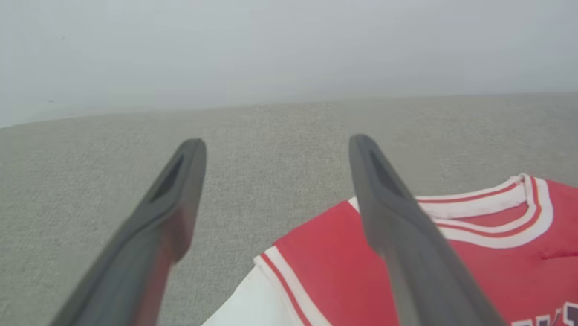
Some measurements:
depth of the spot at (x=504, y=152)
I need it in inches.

It's about 13.6 in away.

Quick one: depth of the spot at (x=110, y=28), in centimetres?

It's 53.9 cm away.

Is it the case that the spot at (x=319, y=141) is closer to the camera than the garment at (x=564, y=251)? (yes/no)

no

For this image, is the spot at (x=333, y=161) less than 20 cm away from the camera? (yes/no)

no

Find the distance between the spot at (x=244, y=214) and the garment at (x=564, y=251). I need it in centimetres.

~22.4 cm

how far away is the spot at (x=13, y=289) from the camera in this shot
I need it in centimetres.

Approximately 25.6 cm.

